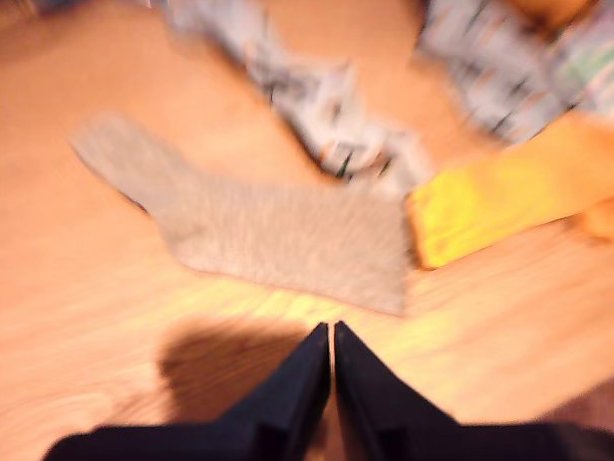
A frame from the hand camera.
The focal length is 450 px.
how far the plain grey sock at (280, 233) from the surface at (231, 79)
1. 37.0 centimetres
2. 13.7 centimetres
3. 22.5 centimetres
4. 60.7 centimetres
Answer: 2
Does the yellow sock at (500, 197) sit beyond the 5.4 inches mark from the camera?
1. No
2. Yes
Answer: 2
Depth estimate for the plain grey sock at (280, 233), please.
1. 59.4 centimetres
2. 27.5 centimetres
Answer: 2
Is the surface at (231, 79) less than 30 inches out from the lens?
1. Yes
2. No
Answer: 1
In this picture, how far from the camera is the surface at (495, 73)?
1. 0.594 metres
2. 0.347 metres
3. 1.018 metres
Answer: 2
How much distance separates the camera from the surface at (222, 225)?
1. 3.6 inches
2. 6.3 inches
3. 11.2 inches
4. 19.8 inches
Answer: 3
